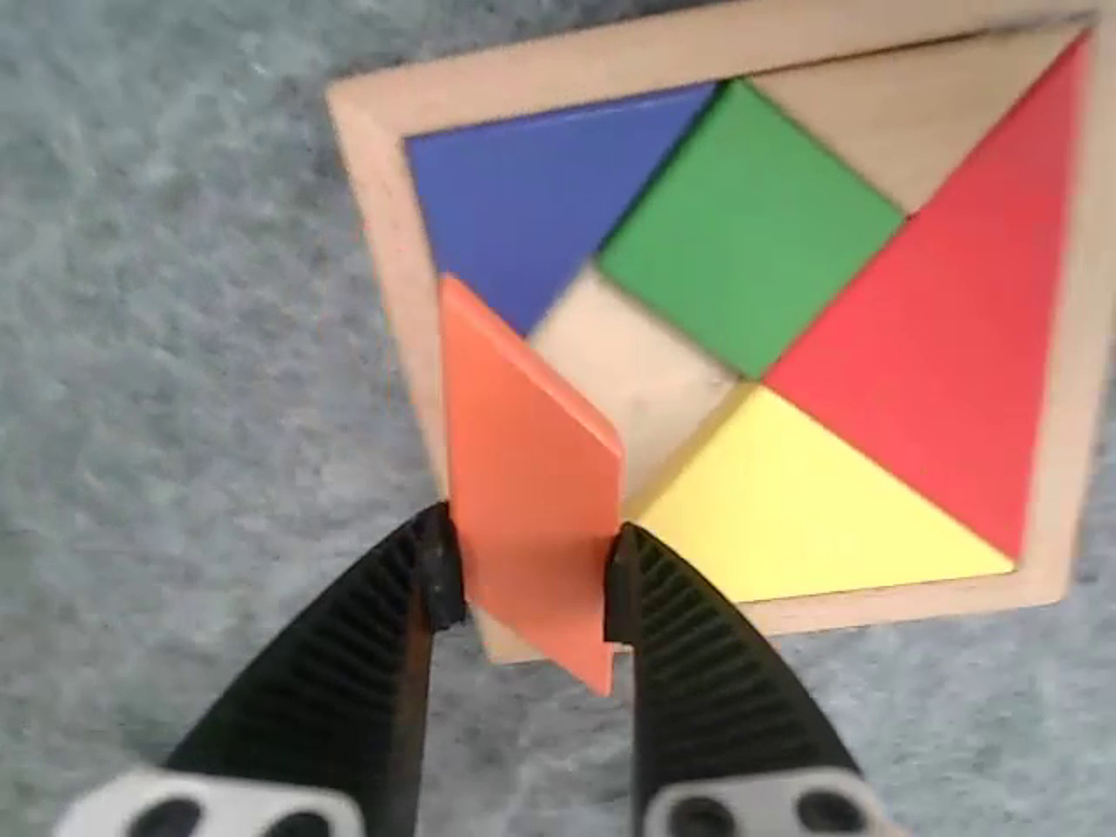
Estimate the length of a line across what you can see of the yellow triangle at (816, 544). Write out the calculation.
Physical size ≈ 3.6 cm
Edge pixels: (779, 598), (874, 464)
Size in the image = √((874 − 779)² + (598 − 464)²) = 164 px
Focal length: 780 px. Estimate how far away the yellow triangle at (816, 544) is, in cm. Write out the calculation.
Depth = focal length × physical size ÷ size in the image = 780 × 3.6 ÷ 164 = 17.1 cm
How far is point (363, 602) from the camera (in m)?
0.108
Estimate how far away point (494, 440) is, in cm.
12.4
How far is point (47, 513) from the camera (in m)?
0.168
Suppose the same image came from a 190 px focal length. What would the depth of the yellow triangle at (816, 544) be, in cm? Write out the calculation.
Depth = focal length × physical size ÷ size in the image = 190 × 3.6 ÷ 164 = 4.2 cm
